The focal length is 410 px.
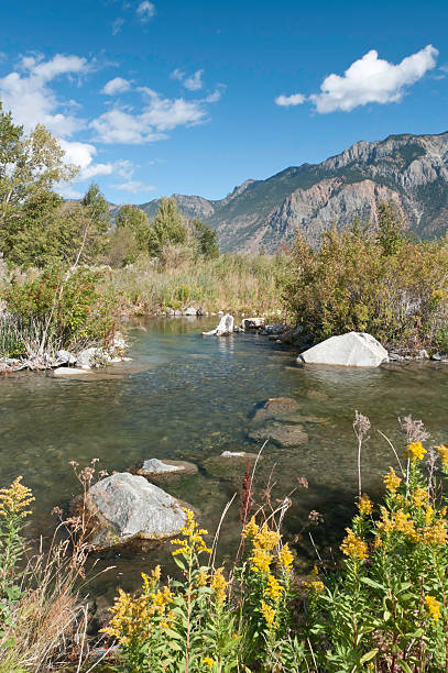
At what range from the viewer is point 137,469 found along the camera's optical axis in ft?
17.0

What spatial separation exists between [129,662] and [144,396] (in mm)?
7193

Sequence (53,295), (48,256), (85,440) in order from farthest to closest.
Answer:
1. (48,256)
2. (53,295)
3. (85,440)

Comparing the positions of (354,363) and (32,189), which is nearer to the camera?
(354,363)

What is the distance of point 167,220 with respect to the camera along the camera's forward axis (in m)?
49.8

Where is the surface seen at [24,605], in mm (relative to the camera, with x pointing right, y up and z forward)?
(-1091, -1473, 2238)

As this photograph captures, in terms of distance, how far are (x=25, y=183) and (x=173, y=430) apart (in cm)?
3205

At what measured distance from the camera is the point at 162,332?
18.4 m

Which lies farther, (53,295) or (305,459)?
(53,295)

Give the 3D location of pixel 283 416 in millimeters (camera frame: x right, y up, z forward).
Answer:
(1077, -1446, 7406)

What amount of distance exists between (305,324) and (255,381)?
5.98m

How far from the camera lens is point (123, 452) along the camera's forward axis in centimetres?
577

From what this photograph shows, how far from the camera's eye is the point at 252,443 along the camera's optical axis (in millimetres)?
6195

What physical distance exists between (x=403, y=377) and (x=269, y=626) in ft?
31.5

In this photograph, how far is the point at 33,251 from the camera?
31.7 m

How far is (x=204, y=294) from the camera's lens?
28.6 meters

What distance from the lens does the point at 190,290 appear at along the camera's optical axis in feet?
91.5

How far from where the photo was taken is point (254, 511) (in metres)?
4.24

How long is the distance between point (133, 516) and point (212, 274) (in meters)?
28.9

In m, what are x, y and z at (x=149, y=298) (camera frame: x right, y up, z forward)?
(-4.79, 2.43, 26.19)

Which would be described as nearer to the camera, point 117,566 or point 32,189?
point 117,566

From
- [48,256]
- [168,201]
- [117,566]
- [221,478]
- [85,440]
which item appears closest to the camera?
[117,566]

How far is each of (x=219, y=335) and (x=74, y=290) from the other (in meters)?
8.16
